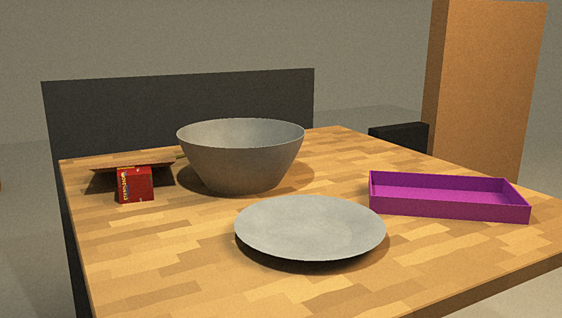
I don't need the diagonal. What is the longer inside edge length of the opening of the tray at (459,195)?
25.3 centimeters.

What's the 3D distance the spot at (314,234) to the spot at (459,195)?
34.0 centimeters.

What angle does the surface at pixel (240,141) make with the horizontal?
64 degrees.

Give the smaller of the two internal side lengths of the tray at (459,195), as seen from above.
13.6 centimeters.

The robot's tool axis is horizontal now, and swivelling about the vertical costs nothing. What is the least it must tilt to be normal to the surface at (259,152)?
15 degrees.

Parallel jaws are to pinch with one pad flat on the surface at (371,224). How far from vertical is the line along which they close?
21 degrees.

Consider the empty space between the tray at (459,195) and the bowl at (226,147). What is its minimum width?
14.7 centimeters.

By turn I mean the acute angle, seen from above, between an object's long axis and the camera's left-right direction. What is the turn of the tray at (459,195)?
10 degrees.

